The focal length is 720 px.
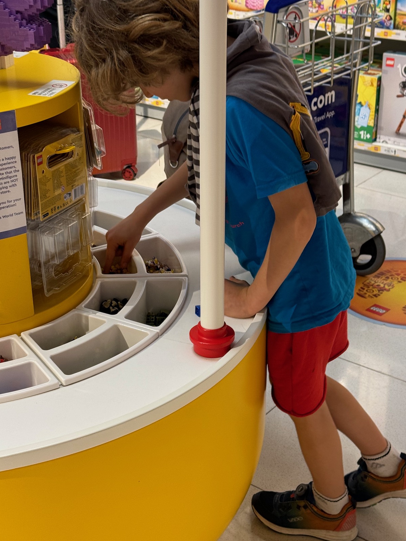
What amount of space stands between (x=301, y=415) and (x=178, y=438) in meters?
0.44

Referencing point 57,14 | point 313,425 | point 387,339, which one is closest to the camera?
point 313,425

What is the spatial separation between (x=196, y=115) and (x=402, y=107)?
9.24 ft

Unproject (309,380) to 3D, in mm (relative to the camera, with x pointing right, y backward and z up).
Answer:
(218, -1474, -225)

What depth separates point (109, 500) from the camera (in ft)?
3.59

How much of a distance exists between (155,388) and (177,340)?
5.9 inches

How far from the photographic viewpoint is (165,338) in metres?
1.29

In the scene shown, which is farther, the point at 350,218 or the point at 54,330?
the point at 350,218

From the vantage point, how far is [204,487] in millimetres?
1252

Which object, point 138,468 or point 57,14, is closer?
point 138,468

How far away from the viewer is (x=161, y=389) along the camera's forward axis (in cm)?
115

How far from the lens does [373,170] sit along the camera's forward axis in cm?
396

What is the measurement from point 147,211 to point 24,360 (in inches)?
19.9

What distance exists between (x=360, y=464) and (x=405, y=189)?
2221 mm

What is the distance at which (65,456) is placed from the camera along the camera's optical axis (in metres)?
1.02

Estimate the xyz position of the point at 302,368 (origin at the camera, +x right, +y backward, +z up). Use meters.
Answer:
(0.20, -1.45, -0.20)

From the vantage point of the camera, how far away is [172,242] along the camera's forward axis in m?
1.67

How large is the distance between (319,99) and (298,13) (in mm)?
367

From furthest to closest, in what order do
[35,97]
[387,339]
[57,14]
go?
[57,14]
[387,339]
[35,97]

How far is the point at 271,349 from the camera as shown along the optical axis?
146 cm

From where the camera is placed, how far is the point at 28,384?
124cm

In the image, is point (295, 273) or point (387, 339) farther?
point (387, 339)

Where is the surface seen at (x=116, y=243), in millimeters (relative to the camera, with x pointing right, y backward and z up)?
(-192, -1583, 61)
